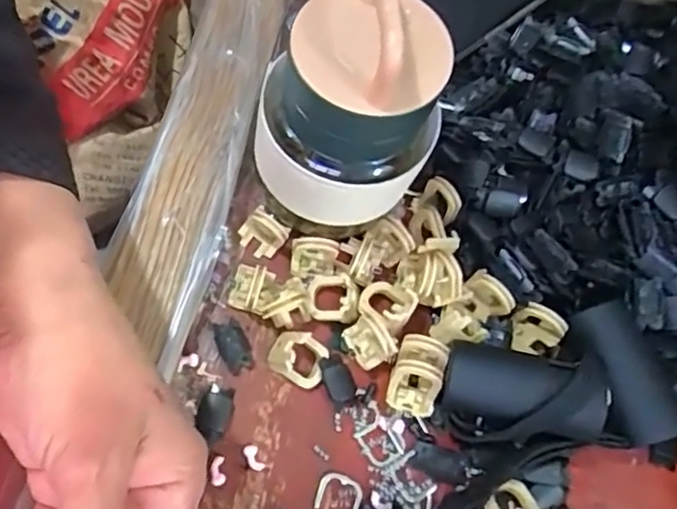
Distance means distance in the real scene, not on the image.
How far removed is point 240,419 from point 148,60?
62.5 cm

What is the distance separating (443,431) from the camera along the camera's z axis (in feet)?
0.935

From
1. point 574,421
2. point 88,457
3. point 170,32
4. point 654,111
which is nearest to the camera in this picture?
point 88,457

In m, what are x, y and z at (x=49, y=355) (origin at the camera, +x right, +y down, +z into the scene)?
(-0.090, 0.031, 0.179)

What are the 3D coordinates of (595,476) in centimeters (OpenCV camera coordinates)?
(11.3, 9.9, 29.1)

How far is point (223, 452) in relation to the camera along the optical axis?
26.6 cm

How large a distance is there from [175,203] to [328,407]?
0.120m

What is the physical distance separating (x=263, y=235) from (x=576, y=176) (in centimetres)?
15.6

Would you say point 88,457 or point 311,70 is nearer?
point 88,457

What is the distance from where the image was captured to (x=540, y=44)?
1.130 ft

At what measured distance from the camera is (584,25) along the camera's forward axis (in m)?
0.343

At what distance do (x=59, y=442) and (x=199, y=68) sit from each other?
212mm

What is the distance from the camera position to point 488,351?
0.276 metres

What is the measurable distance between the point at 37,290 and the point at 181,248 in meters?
0.097

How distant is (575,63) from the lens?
332 millimetres

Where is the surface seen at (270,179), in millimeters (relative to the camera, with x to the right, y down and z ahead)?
(-32, -34, 274)

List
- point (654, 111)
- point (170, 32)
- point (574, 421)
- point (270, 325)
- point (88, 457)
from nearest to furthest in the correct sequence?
1. point (88, 457)
2. point (574, 421)
3. point (270, 325)
4. point (654, 111)
5. point (170, 32)

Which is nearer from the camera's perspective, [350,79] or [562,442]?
[350,79]

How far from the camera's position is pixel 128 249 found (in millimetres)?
274

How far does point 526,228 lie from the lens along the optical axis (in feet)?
0.994

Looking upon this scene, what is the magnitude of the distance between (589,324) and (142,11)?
2.228 ft

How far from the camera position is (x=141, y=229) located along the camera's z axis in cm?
27.8
